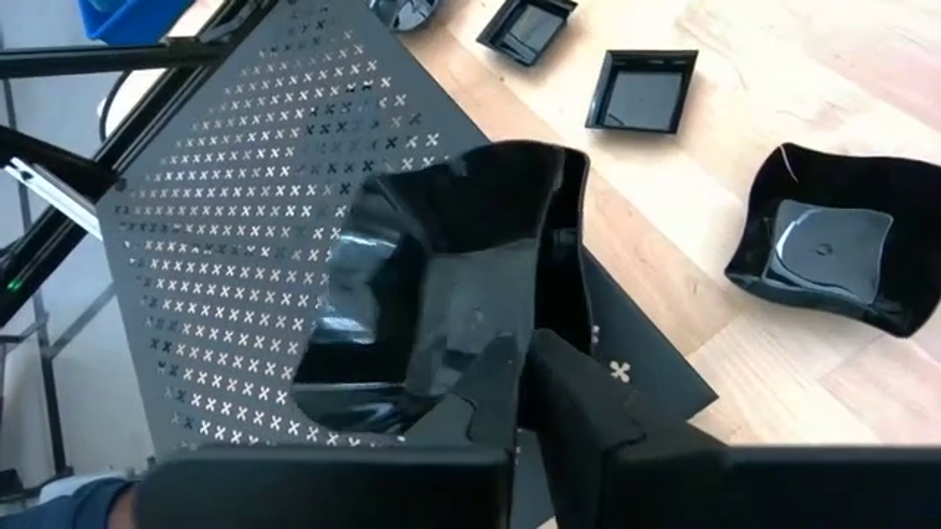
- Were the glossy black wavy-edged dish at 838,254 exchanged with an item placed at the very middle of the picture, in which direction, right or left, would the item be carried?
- Right
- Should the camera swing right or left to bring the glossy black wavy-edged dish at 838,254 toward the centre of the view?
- Right
